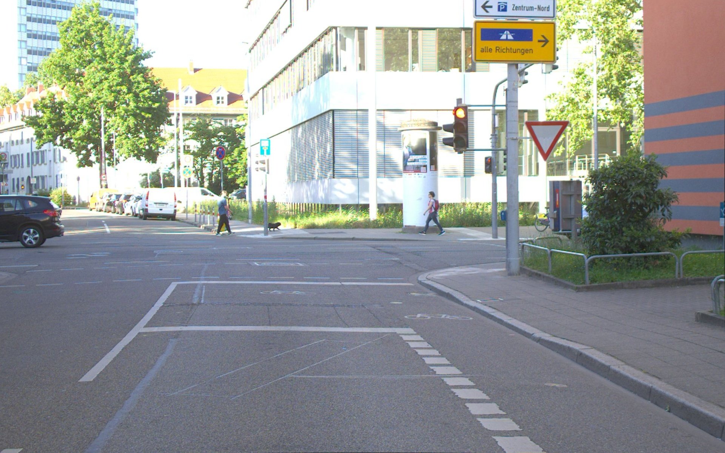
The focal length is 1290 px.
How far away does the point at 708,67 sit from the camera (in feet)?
86.7

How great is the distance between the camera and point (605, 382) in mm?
11258

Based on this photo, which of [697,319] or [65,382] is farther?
[697,319]

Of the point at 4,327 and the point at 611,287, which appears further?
the point at 611,287

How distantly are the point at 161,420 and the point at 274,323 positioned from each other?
7026mm

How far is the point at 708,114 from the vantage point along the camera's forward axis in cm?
2649

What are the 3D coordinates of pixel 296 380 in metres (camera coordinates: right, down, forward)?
(-0.53, 1.32, 10.87)

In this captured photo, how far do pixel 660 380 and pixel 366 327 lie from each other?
556 cm

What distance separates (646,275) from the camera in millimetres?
19939

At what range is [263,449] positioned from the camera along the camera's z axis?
310 inches

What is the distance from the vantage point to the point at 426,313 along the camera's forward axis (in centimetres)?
1782

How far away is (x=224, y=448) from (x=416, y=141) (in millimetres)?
40611

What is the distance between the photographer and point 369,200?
58.8 metres

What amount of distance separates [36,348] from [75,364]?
1.73 meters

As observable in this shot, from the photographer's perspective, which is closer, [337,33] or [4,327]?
[4,327]

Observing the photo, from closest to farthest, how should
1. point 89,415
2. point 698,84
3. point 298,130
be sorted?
1. point 89,415
2. point 698,84
3. point 298,130

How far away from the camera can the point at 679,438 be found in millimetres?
8463

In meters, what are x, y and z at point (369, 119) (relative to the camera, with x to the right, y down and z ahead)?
(0.45, -4.64, 58.86)

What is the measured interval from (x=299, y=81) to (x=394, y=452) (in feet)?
230

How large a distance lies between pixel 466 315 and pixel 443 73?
42.4 meters

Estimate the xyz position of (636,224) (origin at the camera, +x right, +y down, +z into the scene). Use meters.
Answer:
(4.38, 0.03, 20.55)

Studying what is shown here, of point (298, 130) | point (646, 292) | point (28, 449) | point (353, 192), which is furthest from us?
point (298, 130)

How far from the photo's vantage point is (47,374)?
446 inches
